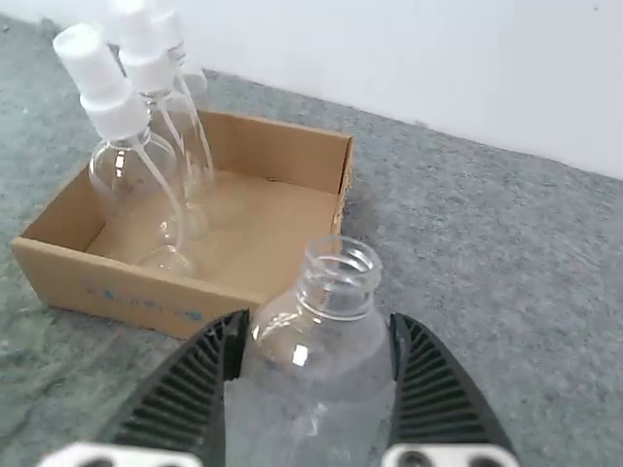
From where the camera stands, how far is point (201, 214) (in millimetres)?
347

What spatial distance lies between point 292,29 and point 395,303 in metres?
0.326

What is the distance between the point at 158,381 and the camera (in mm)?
92

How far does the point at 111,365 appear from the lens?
0.260 meters

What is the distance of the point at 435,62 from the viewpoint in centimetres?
44.5

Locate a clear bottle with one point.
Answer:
(335,278)

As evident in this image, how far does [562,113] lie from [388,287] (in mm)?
279

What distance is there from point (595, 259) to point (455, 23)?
0.811ft

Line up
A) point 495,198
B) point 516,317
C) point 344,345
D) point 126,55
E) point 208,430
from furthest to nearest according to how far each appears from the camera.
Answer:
point 495,198 → point 516,317 → point 126,55 → point 344,345 → point 208,430

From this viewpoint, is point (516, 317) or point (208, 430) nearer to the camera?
point (208, 430)

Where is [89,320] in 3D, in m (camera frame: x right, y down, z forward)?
(-0.146, 0.054, 0.279)

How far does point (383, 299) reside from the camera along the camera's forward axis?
1.023 feet

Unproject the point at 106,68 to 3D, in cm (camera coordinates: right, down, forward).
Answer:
(-8.9, -6.9, 18.3)

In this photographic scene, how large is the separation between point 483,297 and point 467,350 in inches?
1.97

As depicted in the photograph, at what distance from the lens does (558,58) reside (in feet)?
1.342

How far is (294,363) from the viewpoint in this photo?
11.4 cm

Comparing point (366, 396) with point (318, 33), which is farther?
point (318, 33)

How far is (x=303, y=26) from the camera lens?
0.467m
